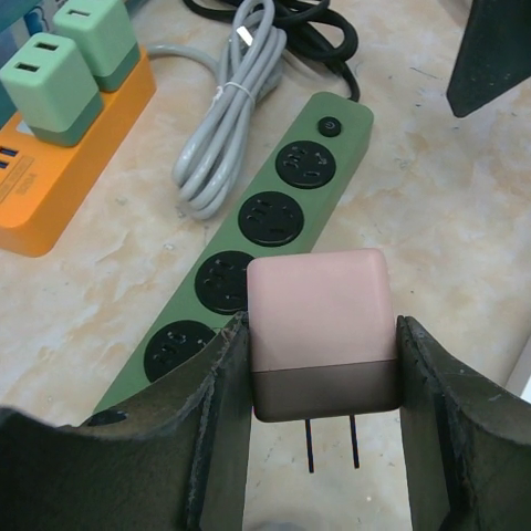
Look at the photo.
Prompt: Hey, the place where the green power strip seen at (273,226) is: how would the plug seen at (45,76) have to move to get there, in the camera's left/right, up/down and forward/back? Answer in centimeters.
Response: right: 11, then down: 7, then forward: 2

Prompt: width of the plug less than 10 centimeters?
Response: yes

